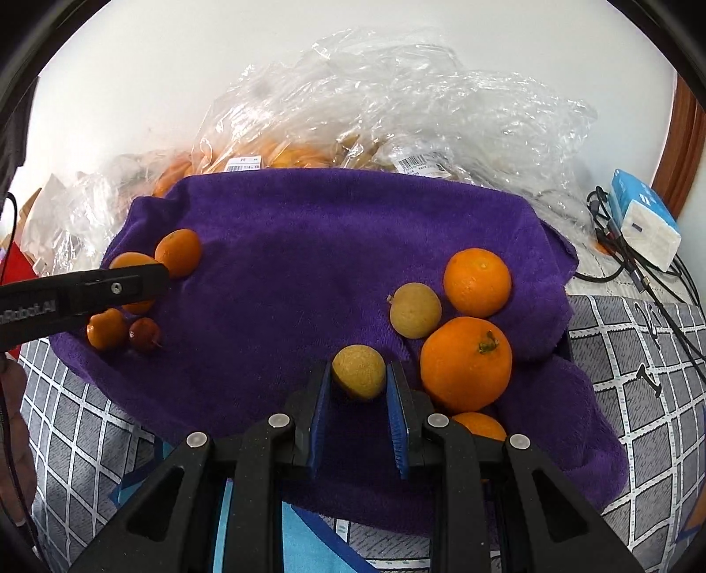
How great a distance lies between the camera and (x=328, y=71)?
214 mm

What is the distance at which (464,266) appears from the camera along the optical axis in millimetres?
135

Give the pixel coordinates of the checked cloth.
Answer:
(640, 353)

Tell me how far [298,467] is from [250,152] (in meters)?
0.29

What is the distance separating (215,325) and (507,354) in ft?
0.52

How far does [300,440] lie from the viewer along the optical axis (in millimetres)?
71

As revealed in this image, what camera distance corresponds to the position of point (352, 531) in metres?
0.09

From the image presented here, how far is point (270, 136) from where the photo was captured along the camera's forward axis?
250 mm

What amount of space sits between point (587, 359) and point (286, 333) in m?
0.19

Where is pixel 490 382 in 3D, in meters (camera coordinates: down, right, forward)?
(0.032, 0.052, 0.094)

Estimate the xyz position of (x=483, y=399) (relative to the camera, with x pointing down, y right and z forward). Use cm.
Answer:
(4.0, 5.0, 9.6)

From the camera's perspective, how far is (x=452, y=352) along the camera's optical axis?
0.332ft

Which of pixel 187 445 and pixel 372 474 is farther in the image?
pixel 372 474

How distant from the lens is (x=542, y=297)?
0.12 meters

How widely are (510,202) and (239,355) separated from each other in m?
0.20

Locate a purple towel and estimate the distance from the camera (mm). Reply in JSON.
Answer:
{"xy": [309, 229], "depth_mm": 200}

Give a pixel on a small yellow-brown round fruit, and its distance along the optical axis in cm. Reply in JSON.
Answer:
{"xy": [358, 371], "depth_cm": 11.1}

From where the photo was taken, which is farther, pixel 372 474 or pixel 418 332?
pixel 418 332

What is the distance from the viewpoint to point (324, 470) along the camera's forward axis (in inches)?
3.97
